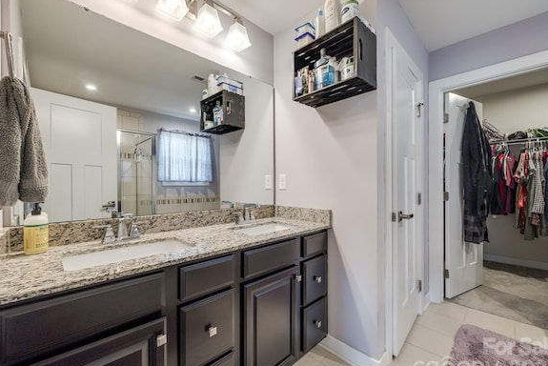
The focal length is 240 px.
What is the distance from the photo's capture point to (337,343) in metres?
1.63

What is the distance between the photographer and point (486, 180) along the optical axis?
7.82ft

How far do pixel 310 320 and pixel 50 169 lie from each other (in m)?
1.67

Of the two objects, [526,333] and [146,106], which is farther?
[526,333]

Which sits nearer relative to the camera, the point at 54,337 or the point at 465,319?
the point at 54,337

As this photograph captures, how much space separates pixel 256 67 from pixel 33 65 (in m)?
1.36

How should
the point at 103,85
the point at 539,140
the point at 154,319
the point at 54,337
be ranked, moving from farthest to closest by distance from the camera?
the point at 539,140 > the point at 103,85 > the point at 154,319 > the point at 54,337

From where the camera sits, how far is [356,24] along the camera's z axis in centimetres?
131

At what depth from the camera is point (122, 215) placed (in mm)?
1345

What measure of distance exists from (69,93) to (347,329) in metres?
2.11

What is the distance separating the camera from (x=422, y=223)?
7.26 feet

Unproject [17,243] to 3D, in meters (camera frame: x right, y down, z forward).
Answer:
(-1.11, 0.26, 1.06)

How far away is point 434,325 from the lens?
1.95 m

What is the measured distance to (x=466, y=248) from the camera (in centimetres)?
248

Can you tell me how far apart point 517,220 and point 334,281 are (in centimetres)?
290

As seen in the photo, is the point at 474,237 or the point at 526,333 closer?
the point at 526,333

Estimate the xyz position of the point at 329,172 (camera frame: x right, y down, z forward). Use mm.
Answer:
(389, -67, 1708)

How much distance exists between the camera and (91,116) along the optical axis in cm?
129

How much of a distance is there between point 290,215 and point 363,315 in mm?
852

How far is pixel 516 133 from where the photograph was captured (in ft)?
10.1

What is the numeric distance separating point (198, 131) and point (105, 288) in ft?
3.79

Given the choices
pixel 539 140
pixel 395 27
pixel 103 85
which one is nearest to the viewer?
pixel 103 85

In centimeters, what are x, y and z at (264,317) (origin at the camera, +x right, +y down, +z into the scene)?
(-5, 73, 129)
